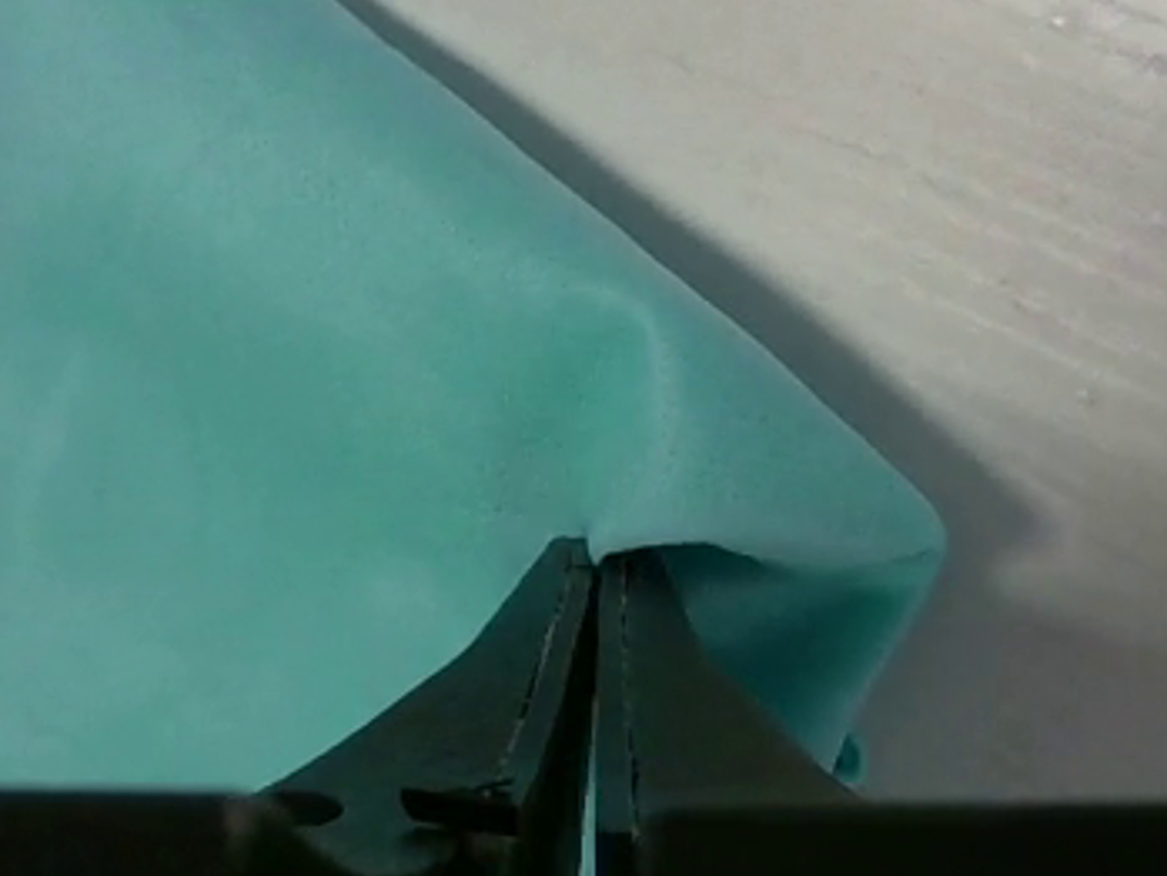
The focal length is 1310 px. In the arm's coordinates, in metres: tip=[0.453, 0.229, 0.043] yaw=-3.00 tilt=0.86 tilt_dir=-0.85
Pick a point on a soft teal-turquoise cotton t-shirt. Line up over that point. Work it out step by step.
Soft teal-turquoise cotton t-shirt: at (101, 372)
Going straight down, the gripper lands at: (706, 526)
Offset right in the image ~ -0.105 m
Offset up in the image ~ 0.013 m
Image right, in the arm's axes = (cos(yaw), sin(yaw)) = (cos(-3.00), sin(-3.00)) = (-0.990, -0.141)
Image up, in the arm's axes = (-sin(yaw), cos(yaw)) = (0.141, -0.990)
Move = offset right * image right + offset up * image up = -0.105 * (-0.990, -0.141) + 0.013 * (0.141, -0.990) = (0.106, 0.002) m
Target = tip + move = (0.453, 0.229) + (0.106, 0.002) = (0.559, 0.231) m
Length of the move = sqrt(0.106**2 + 0.002**2) = 0.106 m
Lined up before moving (within 0.02 m)? 0.106 >= 0.02, so no
